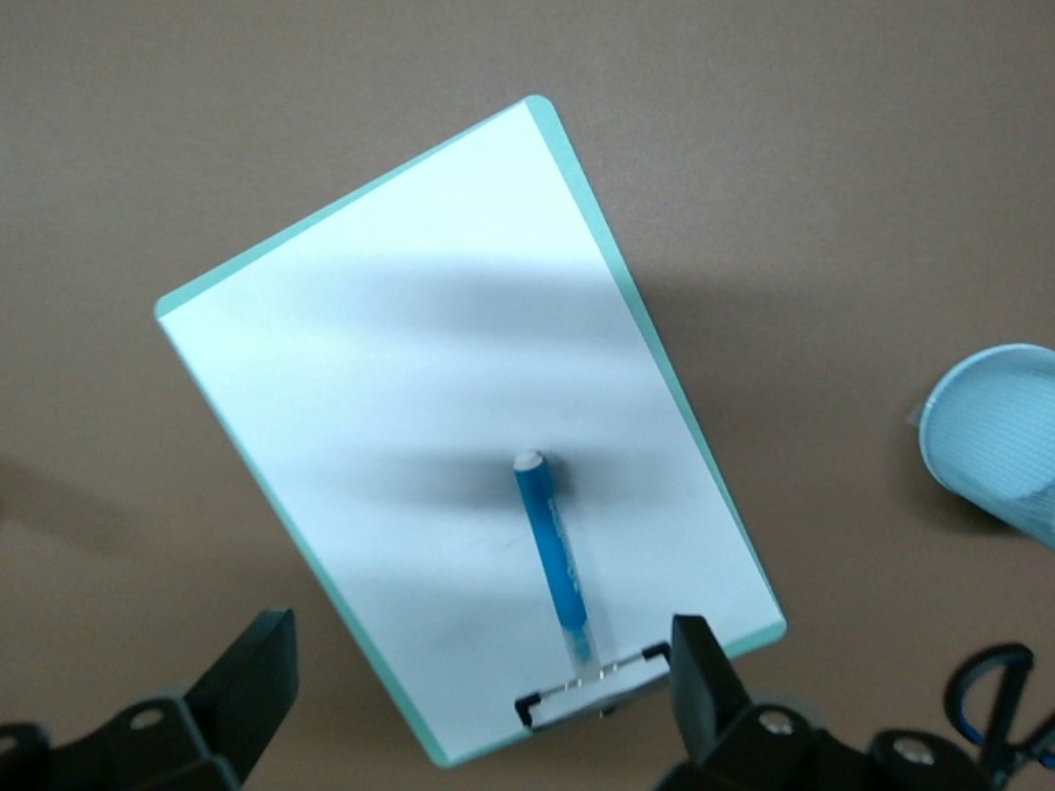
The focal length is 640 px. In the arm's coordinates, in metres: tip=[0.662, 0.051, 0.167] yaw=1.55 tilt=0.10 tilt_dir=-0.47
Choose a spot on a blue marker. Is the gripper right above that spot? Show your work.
Blue marker: pixel (529, 465)
Where the gripper would land: (521, 446)
Error right in the picture: about 0.005 m
Error up in the picture: about -0.007 m
Picture right, in the arm's axes = (cos(yaw), sin(yaw)) = (cos(1.55), sin(1.55)) = (0.021, 1.000)
Picture up, in the arm's axes = (-sin(yaw), cos(yaw)) = (-1.000, 0.021)
Move = error right * picture right + error up * picture up = 0.005 * (0.021, 1.000) + (-0.007) * (-1.000, 0.021) = (0.007, 0.005) m
Target = tip + move = (0.662, 0.051) + (0.007, 0.005) = (0.669, 0.056) m
Distance to move = sqrt(0.007^2 + 0.005^2) = 0.009 m
Lined up (within 0.02 m)? 0.009 < 0.02, so yes
